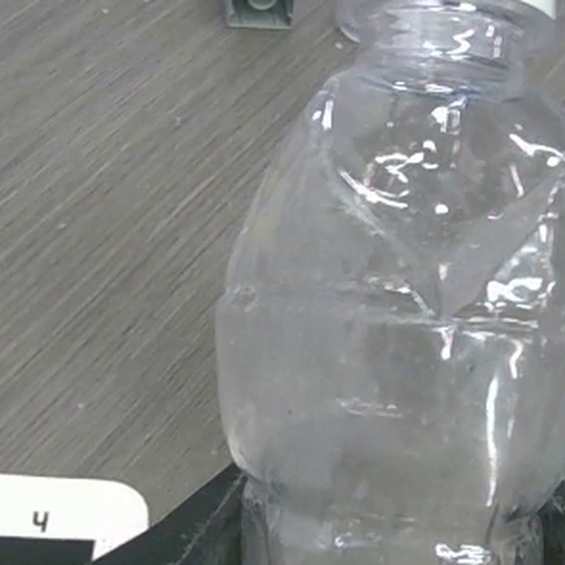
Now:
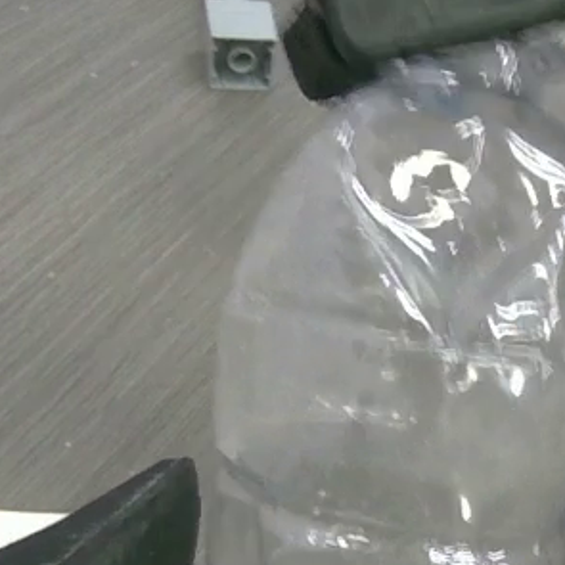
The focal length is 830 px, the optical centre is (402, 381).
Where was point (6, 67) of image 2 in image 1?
[13, 1]
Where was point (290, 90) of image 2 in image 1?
[313, 30]
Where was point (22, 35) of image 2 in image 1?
out of view
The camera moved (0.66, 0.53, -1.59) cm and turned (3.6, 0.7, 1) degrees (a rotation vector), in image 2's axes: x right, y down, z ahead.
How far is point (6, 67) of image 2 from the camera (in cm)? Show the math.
Match in image 1: (13, 1)
Lens distortion: small
Without the rotation = (13, 1) rotated by (-3.6, -0.7, -1) degrees = (5, 67)
Shift in x = 5 − 6 = -1 px, too small to triangulate
Depth by eye ≈ 39.0 cm
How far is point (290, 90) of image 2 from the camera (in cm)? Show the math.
Match in image 1: (313, 30)
Lens distortion: small
Without the rotation = (313, 30) rotated by (-3.6, -0.7, -1) degrees = (299, 91)
Shift in x = 299 − 290 = 9 px, too small to triangulate
Depth by eye ≈ 42.7 cm
